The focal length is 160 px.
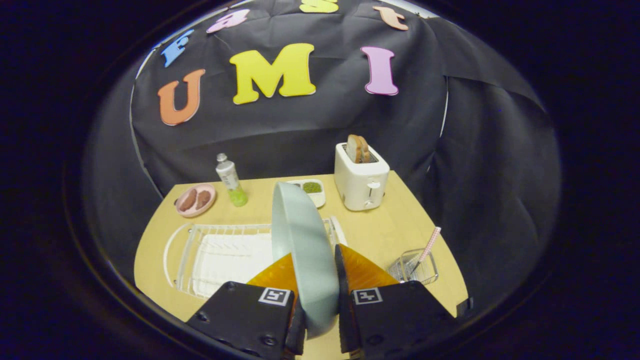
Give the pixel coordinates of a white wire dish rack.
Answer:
[220, 255]

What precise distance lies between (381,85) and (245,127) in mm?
641

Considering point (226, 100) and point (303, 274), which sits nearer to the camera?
point (303, 274)

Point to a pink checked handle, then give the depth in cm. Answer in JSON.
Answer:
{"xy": [429, 245], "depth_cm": 25.6}

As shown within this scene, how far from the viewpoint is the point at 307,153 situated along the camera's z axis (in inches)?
28.67

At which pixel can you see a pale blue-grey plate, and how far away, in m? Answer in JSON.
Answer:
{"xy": [305, 250], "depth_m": 0.090}

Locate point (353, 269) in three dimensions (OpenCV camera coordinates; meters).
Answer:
(0.020, 0.067, 0.094)

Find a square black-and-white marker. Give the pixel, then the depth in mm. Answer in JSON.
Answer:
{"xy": [274, 296], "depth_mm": 58}

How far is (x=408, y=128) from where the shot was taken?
715mm

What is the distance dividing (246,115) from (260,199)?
411 millimetres

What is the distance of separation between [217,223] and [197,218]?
11.7 cm

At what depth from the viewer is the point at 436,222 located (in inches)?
31.85

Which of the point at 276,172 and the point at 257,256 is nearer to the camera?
the point at 257,256

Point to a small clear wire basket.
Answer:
[420,269]

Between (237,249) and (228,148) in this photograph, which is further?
(228,148)

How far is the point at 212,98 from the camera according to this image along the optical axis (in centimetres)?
46.4

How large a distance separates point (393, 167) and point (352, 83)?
0.562 metres

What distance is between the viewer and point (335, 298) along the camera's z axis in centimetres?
7.0

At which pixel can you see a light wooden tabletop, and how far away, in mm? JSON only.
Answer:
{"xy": [395, 225], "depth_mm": 448}

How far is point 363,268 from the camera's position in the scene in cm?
9.5

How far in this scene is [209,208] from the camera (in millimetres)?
507

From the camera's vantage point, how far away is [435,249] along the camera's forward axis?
13.63 inches

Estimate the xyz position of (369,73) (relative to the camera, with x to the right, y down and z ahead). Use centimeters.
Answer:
(19.6, -55.2, 51.2)
